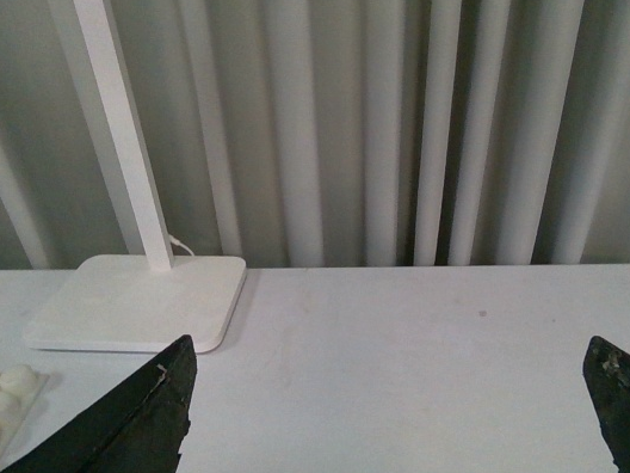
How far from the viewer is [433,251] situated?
0.623 m

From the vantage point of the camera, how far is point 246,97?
0.562m

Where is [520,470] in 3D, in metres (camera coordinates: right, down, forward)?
(0.156, 0.177, 0.347)

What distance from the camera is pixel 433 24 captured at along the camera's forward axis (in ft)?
1.586

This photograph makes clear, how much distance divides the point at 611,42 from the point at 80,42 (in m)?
0.558

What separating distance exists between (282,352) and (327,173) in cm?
23.8

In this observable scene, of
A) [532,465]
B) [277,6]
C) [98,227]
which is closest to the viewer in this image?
[532,465]

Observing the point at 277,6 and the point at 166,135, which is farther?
the point at 166,135

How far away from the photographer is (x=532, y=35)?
1.608 ft

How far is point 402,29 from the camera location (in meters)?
0.491

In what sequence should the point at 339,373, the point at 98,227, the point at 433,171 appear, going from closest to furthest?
the point at 339,373 < the point at 433,171 < the point at 98,227

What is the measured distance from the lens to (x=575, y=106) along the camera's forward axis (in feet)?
1.729

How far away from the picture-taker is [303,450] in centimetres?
37.6

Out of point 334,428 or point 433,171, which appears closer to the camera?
point 334,428

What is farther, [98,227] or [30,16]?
[98,227]

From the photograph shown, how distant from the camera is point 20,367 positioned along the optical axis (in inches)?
17.16

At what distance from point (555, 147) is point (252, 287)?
0.389 meters

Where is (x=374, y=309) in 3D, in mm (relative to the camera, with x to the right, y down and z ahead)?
(66, 82, 526)

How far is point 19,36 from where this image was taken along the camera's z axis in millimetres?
548

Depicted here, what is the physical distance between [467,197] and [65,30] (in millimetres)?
485

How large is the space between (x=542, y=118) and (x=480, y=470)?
36.7 centimetres

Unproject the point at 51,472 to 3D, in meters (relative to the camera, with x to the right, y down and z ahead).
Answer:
(-0.035, 0.032, 0.065)

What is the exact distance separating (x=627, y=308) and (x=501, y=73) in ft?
0.972
